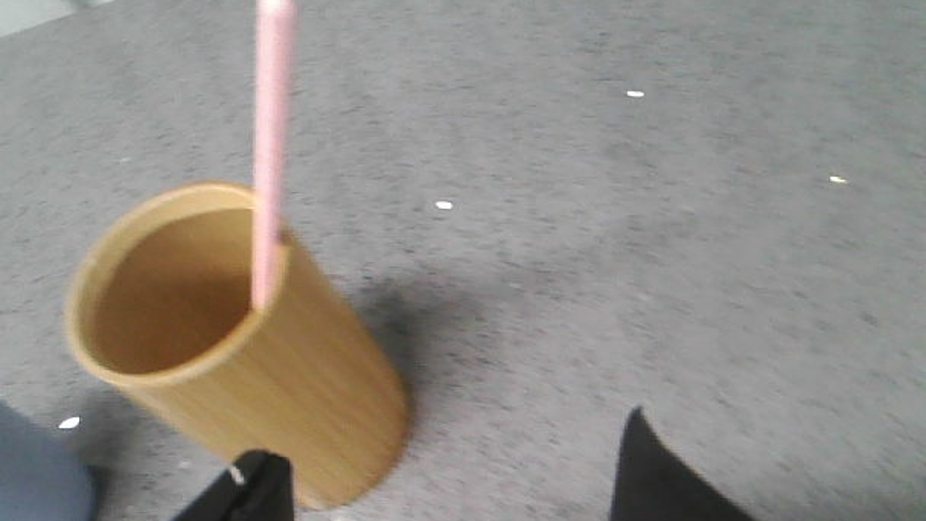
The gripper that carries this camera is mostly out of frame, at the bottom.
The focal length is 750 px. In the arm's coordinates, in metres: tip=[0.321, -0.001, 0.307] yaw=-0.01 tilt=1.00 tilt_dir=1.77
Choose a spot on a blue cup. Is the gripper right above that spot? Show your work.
Blue cup: pixel (20, 486)
Going straight down, the gripper lands: below the image
Error right in the image ≈ -0.233 m
Error up in the image ≈ 0.079 m
Image right, in the arm's axes = (cos(yaw), sin(yaw)) = (cos(-0.01), sin(-0.01)) = (1.000, -0.010)
Image up, in the arm's axes = (-sin(yaw), cos(yaw)) = (0.010, 1.000)
Move = error right * image right + error up * image up = -0.233 * (1.000, -0.010) + 0.079 * (0.010, 1.000) = (-0.232, 0.081) m
New position = tip + move = (0.321, -0.001) + (-0.232, 0.081) = (0.089, 0.080) m
Length of the move = sqrt((-0.232)^2 + 0.081^2) = 0.246 m
Lined up (within 0.02 m)? 0.246 >= 0.02, so no
